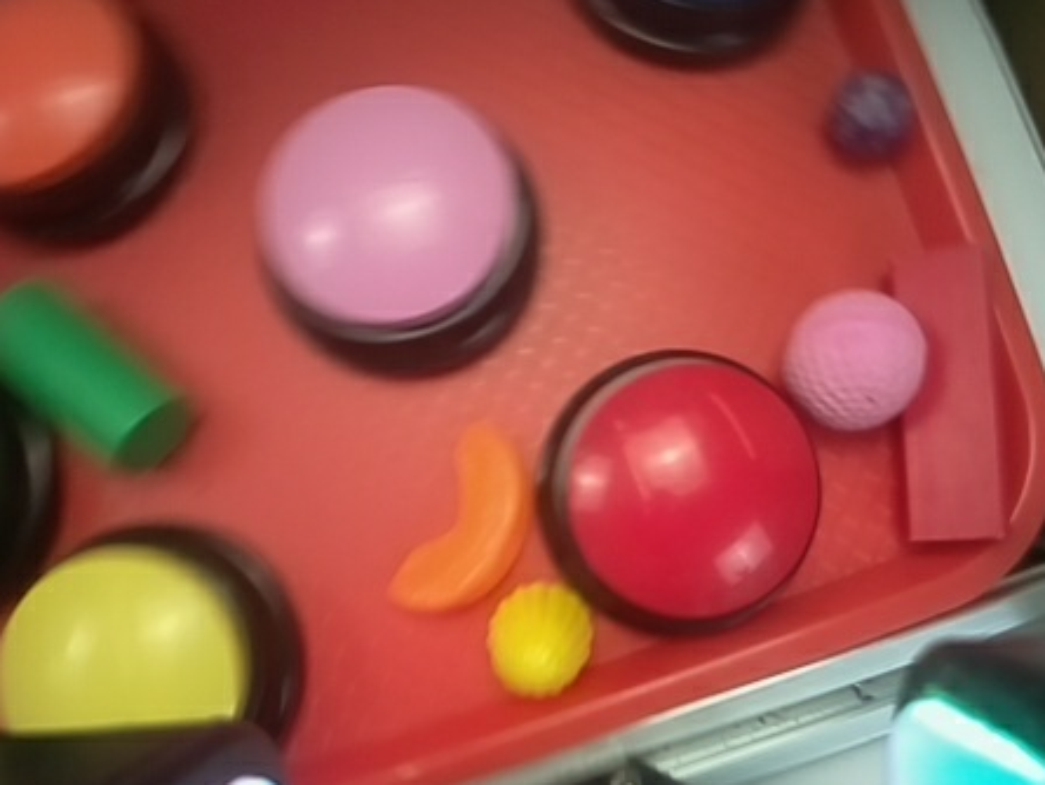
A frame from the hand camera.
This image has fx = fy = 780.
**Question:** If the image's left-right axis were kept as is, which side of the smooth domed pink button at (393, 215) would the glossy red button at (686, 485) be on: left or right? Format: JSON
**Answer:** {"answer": "right"}

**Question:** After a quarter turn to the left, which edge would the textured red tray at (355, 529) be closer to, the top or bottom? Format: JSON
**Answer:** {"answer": "bottom"}

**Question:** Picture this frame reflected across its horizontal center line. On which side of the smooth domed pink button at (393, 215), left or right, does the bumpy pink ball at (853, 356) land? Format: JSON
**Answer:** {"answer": "right"}

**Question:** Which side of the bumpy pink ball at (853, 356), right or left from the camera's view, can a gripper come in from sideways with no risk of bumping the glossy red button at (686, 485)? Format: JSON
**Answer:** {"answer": "right"}

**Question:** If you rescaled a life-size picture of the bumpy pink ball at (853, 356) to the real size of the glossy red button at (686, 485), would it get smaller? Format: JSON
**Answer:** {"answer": "no"}

